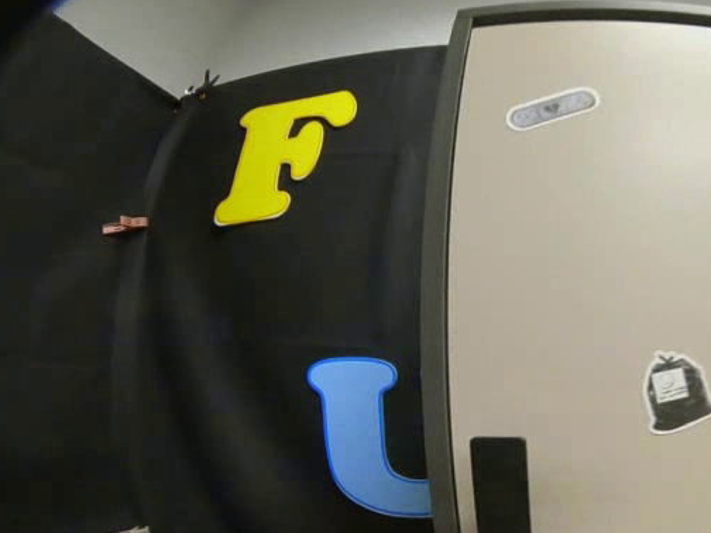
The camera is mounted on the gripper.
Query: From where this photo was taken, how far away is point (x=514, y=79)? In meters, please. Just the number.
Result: 0.284
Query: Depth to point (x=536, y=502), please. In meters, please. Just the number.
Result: 0.207
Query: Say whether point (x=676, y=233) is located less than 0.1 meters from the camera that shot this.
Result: No.
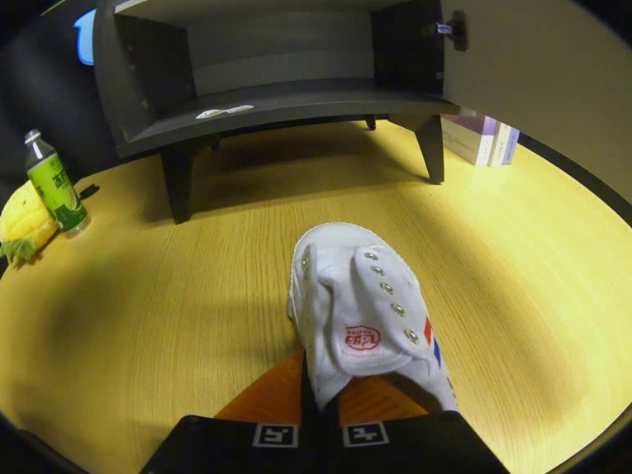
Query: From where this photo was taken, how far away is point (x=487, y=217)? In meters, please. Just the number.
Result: 0.270
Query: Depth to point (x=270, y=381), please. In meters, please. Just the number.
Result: 0.109
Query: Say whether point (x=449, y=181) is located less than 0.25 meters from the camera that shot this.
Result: No.
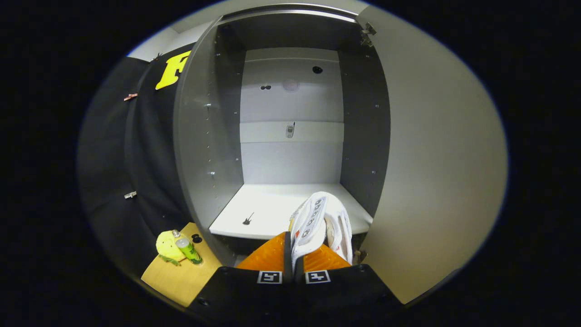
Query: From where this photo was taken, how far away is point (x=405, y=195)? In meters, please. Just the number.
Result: 0.168
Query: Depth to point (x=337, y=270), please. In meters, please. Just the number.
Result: 0.067
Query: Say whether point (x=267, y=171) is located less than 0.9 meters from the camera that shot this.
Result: Yes.
